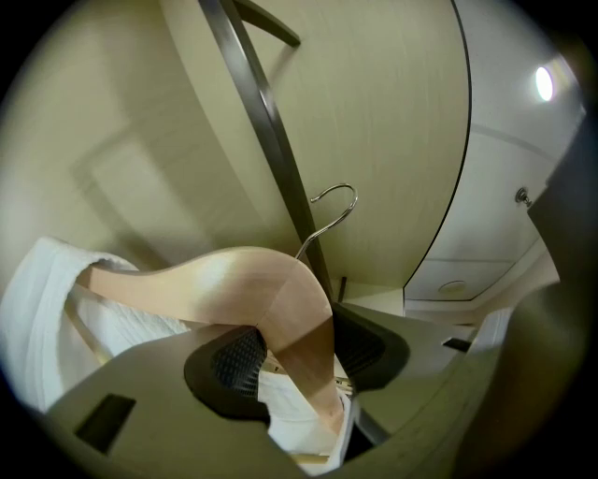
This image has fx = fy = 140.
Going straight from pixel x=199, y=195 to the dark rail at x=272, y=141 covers 29.0 centimeters.
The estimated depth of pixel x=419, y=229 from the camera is 31.0 centimeters.
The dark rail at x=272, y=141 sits 10.0 centimeters from the camera.
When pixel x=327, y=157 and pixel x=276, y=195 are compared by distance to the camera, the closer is pixel x=327, y=157.
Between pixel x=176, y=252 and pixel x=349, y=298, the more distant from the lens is pixel x=349, y=298.
